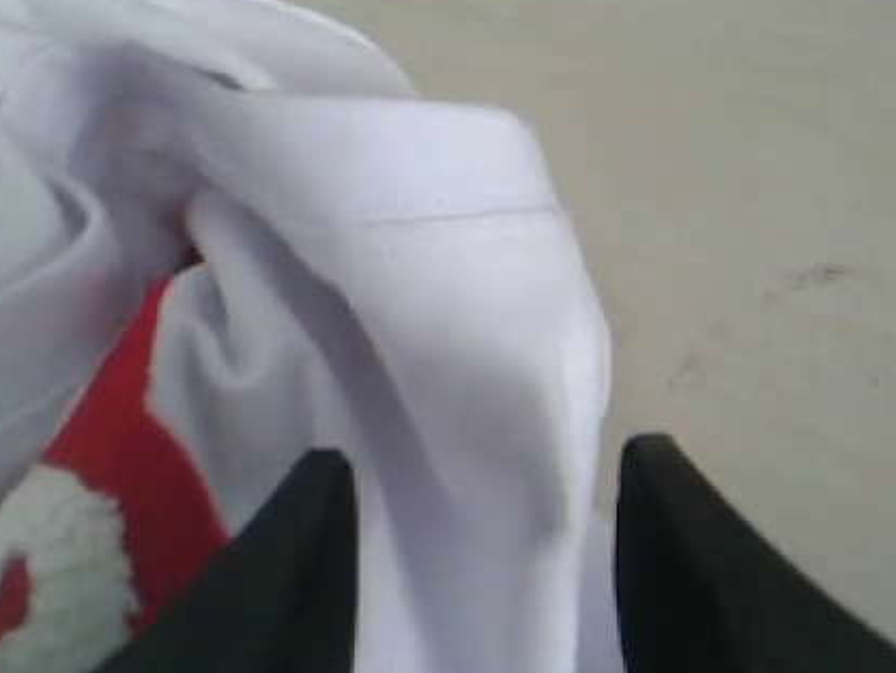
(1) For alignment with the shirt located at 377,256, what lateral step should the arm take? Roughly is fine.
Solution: left: 15 millimeters
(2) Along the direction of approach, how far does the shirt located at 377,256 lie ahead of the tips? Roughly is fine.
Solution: approx. 28 millimeters
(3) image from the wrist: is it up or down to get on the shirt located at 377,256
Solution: up
